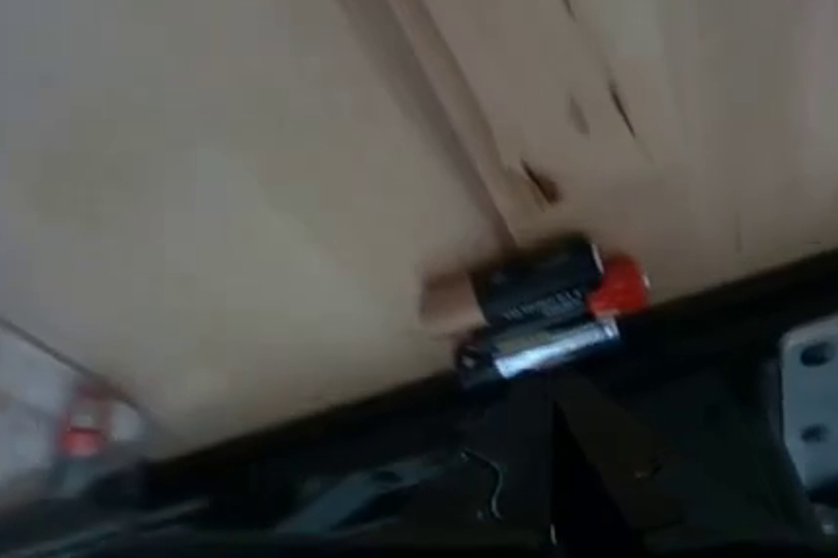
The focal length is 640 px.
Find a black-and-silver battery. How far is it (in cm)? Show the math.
Position in the image: (504, 354)
Opposite edges: (455, 365), (619, 329)
Size in pixels = √((619 − 455)² + (365 − 329)²) = 168 px
Physical size ≈ 4.4 cm
Depth = focal length × physical size ÷ size in pixels = 640 × 4.4 ÷ 168 = 16.8 cm
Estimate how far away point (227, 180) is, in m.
0.14
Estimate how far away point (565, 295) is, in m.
0.16
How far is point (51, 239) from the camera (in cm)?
14.3
